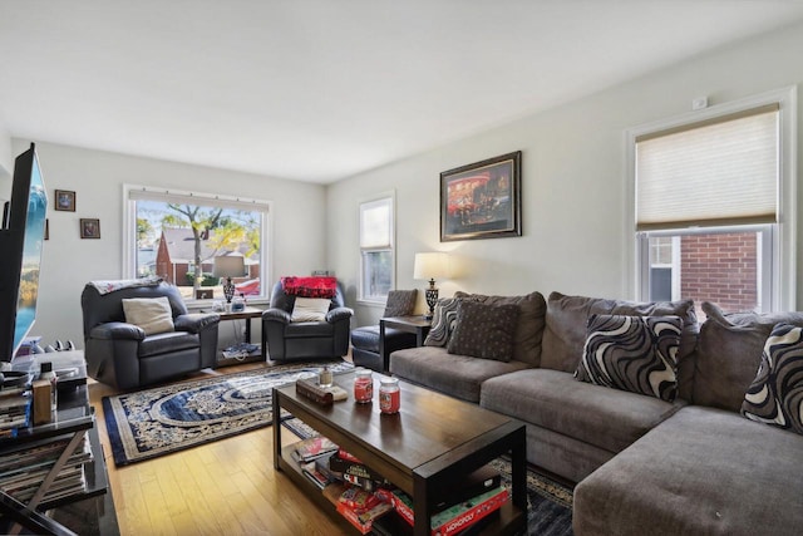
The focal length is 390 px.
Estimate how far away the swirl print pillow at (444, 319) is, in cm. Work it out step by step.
Opposite edges: (451, 298), (434, 346)
True size ≈ 42.0 cm
Apparent size = √((451 - 434)² + (346 - 298)²) = 51 px
Distance = focal length × true size / apparent size = 390 × 42.0 / 51 = 321.2 cm
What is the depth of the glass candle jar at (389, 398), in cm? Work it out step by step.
Opposite edges: (389, 377), (389, 415)
True size ≈ 16.8 cm
Apparent size = 415 - 377 = 38 px
Distance = focal length × true size / apparent size = 390 × 16.8 / 38 = 172.4 cm
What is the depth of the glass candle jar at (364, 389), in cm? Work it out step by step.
Opposite edges: (363, 369), (363, 404)
True size ≈ 16.6 cm
Apparent size = 404 - 369 = 35 px
Distance = focal length × true size / apparent size = 390 × 16.6 / 35 = 185.0 cm
